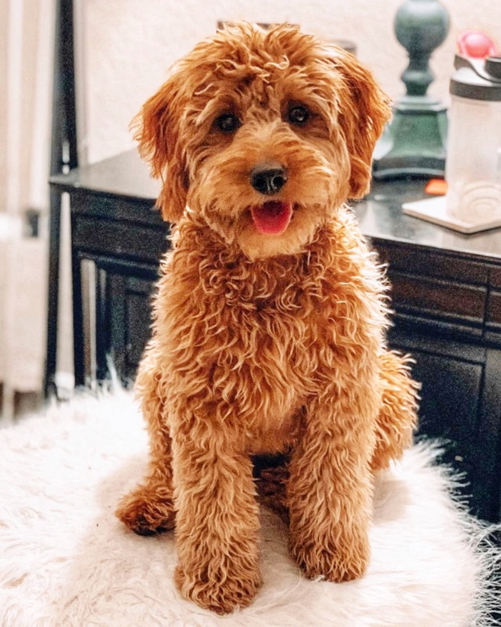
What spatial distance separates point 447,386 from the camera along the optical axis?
1349 millimetres

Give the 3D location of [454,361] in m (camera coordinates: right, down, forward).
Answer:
(0.32, 0.07, 1.33)

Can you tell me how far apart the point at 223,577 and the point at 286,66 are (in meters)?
0.60

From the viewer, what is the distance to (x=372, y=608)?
3.34 feet

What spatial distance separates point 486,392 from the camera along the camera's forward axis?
1.30 metres

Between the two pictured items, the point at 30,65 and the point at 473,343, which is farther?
the point at 30,65

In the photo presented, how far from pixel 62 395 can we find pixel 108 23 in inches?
32.9

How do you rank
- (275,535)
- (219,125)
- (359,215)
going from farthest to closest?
(359,215)
(275,535)
(219,125)

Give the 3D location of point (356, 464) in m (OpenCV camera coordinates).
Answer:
(0.13, 0.19, 1.06)

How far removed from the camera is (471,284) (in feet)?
4.09

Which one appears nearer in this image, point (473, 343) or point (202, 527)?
point (202, 527)

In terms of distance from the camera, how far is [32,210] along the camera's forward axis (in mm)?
1946

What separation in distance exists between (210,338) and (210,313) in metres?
0.03

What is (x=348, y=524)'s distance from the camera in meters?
1.06

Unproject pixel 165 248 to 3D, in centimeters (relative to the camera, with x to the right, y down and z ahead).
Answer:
(-15, -11, 148)

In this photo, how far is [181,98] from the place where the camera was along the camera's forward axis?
90 centimetres

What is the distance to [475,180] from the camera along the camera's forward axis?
4.42ft

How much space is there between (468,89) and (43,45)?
0.98 m

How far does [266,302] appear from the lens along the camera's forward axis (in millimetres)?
988

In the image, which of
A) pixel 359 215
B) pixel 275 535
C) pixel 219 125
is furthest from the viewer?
pixel 359 215

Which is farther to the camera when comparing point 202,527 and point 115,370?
point 115,370

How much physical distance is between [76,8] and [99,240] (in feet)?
1.96

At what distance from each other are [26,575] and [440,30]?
1.11 metres
